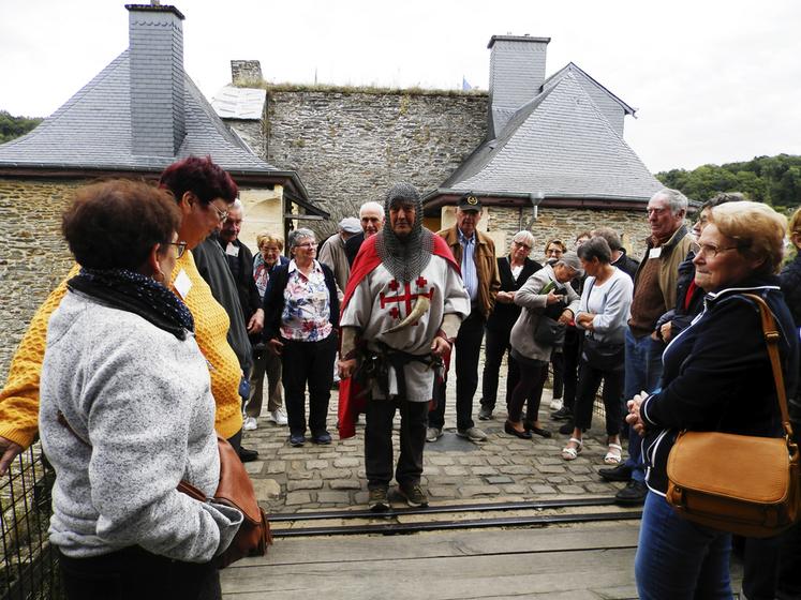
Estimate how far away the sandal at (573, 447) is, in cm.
415.5
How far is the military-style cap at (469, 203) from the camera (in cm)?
432.0
